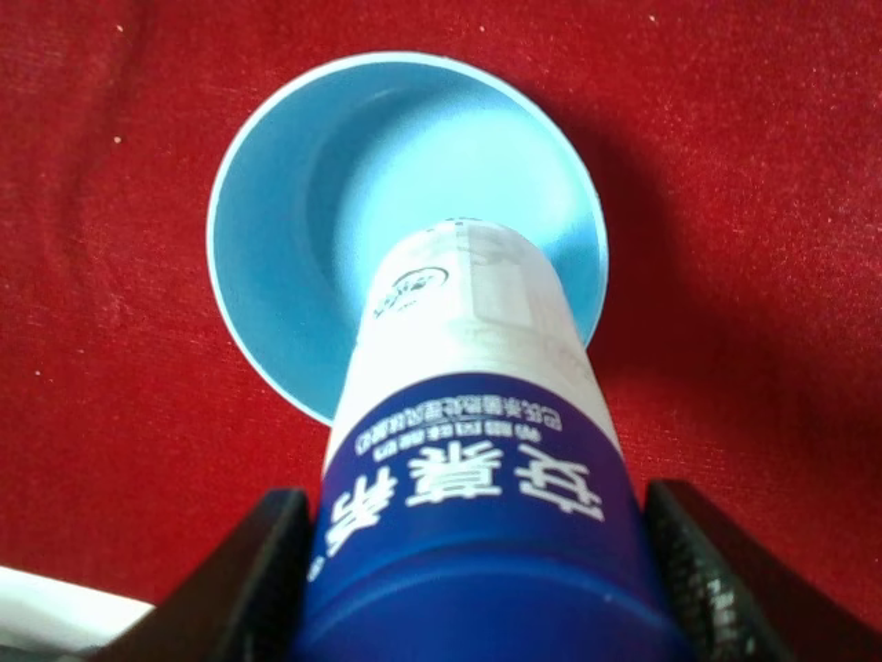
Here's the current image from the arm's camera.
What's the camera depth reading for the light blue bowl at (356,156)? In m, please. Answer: About 0.277 meters.
